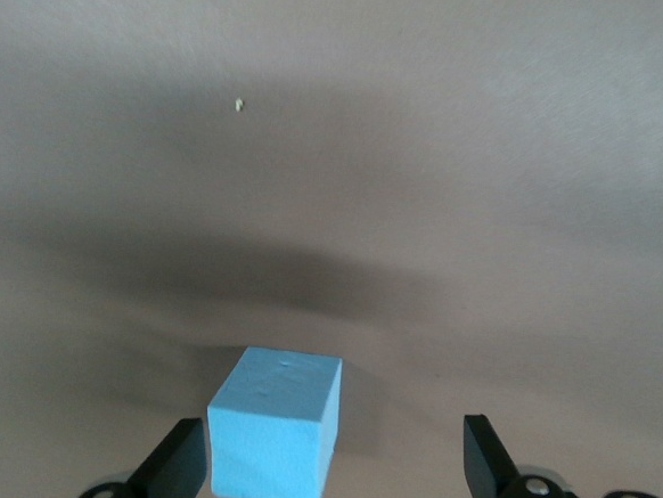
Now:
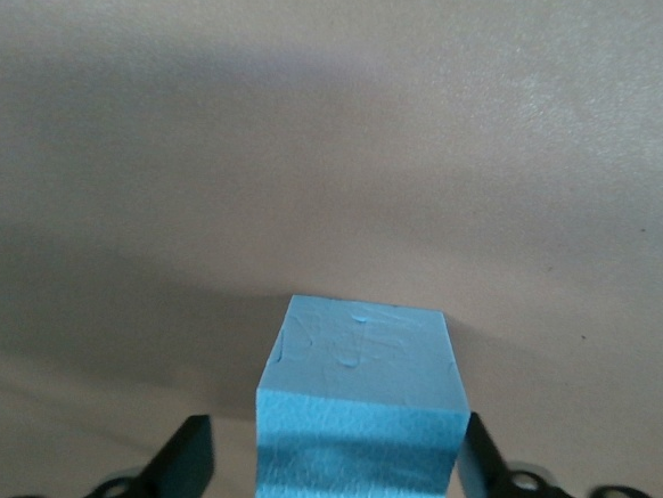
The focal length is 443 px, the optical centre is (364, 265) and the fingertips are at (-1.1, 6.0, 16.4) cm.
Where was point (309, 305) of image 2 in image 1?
[255, 354]
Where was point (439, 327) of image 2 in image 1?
[333, 369]
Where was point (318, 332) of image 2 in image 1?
[254, 372]
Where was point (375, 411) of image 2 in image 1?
[272, 422]
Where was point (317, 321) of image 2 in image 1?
[256, 365]
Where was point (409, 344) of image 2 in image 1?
[307, 381]
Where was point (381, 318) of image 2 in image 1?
[298, 363]
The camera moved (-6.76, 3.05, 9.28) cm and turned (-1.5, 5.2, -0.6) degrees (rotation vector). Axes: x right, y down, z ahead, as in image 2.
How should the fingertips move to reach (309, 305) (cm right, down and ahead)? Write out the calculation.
Match in image 1: (255, 354)
Lens distortion: small
Without the rotation = (255, 354) rotated by (1.5, -5.2, 0.6) degrees = (211, 343)
Shift in x = 211 − 309 = -98 px
Pixels from centre = 211 − 364 = -153 px
Depth = (focal length × move right − pixels from centre × move ahead) / shift = (443 × (-6.76) − (-153) × 9.28) / (-98) = (-2994.68 − (-1419.84)) / (-98) = -1574.84 / (-98) = 16.1 cm
Right of the camera = (x − centre x) × depth / focal length = (309 − 364) × 16.1 / 443 = -2.0 cm
Down from the camera = (y − centre y) × depth / focal length = (305 − 265) × 16.1 / 443 = 1.5 cm
Offset = (right, down, depth) − fingertips = (-2.0, 1.5, 16.1) − (-1.1, 6.0, 16.4) = (-0.9, -4.5, -0.3) cm
Is that point where the fingertips would close? no
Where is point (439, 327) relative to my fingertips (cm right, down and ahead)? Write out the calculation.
Match in image 1: (333, 369)
Lens distortion: small
Without the rotation = (333, 369) rotated by (1.5, -5.2, 0.6) degrees = (291, 357)
Shift in x = 291 − 439 = -148 px
Pixels from centre = 291 − 364 = -73 px
Depth = (focal length × move right − pixels from centre × move ahead) / shift = (443 × (-6.76) − (-73) × 9.28) / (-148) = (-2994.68 − (-677.44)) / (-148) = -2317.24 / (-148) = 15.7 cm
Right of the camera = (x − centre x) × depth / focal length = (439 − 364) × 15.7 / 443 = 2.7 cm
Down from the camera = (y − centre y) × depth / focal length = (327 − 265) × 15.7 / 443 = 2.2 cm
Offset = (right, down, depth) − fingertips = (2.7, 2.2, 15.7) − (-1.1, 6.0, 16.4) = (3.8, -3.8, -0.7) cm
Is that point where the fingertips would close? no
